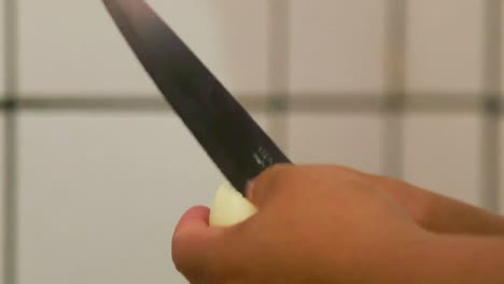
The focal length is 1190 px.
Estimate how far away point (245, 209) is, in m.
0.746
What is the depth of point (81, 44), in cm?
106.7
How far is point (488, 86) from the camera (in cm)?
103.3
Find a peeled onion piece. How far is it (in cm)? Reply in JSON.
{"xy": [229, 208], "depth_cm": 74.9}
